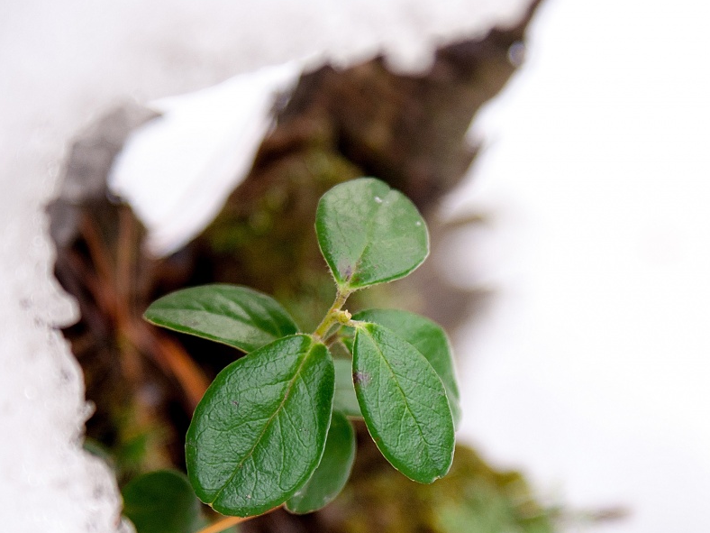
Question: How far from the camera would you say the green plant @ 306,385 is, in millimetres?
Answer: Looks like 121 mm.

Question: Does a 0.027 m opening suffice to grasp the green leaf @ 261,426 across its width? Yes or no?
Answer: yes

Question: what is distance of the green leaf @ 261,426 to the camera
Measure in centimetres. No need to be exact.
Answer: Looks like 12 cm.

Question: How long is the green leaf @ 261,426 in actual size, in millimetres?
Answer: 24 mm end to end.

